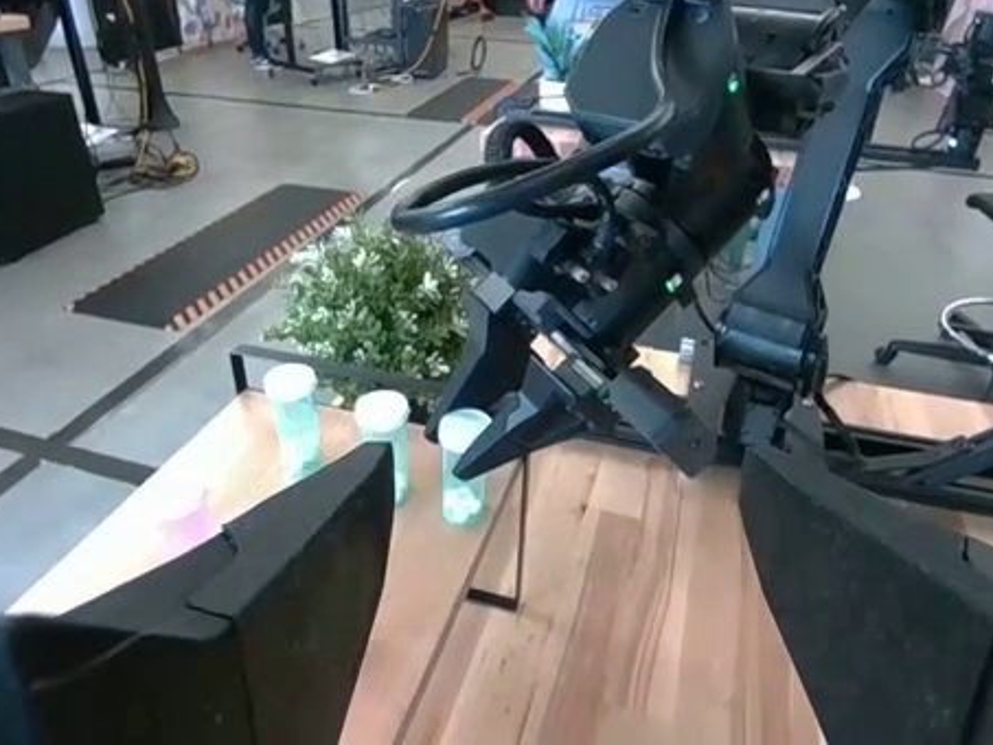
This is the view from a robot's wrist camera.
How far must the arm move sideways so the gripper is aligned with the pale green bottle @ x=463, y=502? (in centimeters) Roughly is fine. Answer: 4 centimeters left, approximately.
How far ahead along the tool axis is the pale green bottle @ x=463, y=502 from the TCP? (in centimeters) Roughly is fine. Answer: That'd be 24 centimeters.
